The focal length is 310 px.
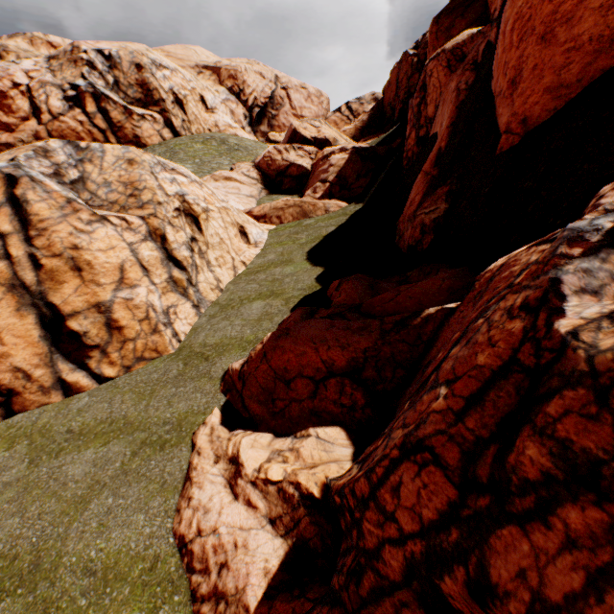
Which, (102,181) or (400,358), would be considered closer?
(400,358)

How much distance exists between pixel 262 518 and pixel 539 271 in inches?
215

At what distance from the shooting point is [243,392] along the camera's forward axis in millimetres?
8102

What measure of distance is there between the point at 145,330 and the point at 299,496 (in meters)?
8.15

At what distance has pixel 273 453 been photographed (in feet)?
20.6

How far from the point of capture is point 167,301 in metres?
11.4

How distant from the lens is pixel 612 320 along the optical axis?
2367mm

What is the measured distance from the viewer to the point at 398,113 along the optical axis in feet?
143

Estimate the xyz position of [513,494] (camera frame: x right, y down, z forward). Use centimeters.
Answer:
(150, 136, 223)

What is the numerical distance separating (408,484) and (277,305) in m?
9.28

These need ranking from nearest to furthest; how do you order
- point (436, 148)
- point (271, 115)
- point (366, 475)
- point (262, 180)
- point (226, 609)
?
point (366, 475) → point (226, 609) → point (436, 148) → point (262, 180) → point (271, 115)

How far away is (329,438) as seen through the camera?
632cm

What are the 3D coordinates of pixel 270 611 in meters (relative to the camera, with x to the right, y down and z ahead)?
(-0.48, 3.97, 4.00)

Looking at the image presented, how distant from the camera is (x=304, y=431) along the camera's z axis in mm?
6602

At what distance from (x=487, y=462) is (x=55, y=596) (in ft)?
23.9

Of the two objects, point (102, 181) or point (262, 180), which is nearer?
point (102, 181)

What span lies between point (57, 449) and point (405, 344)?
9.21 meters

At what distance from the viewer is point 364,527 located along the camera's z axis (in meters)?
3.30

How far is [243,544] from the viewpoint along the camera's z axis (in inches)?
195

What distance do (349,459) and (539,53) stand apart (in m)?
9.44

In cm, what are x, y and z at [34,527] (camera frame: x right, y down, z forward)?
(-562, 453, 632)

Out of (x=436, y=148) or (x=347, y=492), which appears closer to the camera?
(x=347, y=492)

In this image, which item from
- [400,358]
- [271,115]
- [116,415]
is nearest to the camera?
[400,358]
